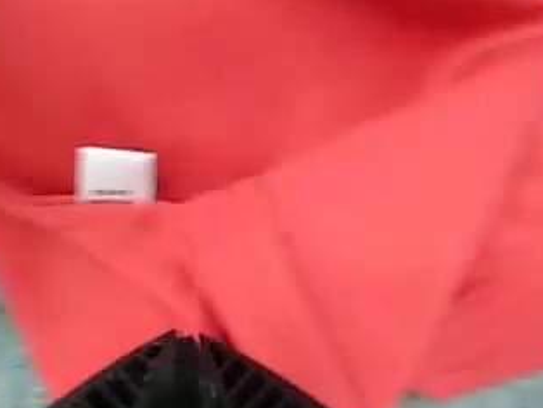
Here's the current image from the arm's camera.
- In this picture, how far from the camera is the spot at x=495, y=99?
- ~18.7 cm
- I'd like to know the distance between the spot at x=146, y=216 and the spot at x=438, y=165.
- ~7.1 cm
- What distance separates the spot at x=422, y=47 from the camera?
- ~18.5 cm
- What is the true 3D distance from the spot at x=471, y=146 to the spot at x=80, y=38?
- ~9.3 cm
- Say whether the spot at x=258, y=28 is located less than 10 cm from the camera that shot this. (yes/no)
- No
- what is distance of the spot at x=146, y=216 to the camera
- ~19.0 cm
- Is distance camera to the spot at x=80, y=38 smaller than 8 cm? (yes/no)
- No
